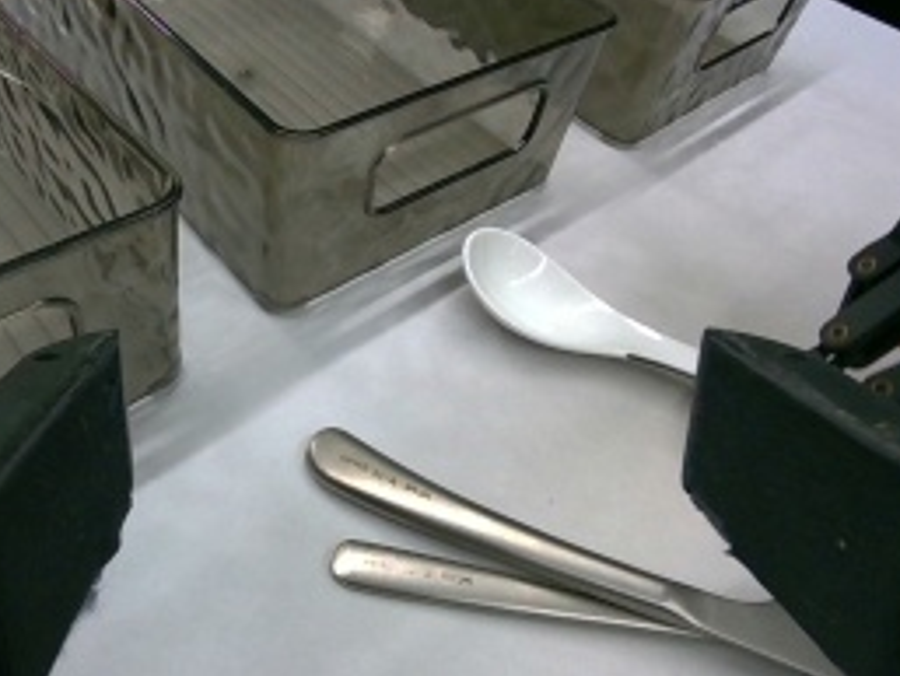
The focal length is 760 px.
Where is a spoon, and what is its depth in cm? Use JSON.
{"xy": [537, 302], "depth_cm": 27.8}
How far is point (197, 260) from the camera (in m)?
0.277
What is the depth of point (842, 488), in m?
0.071
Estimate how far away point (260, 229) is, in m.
0.239
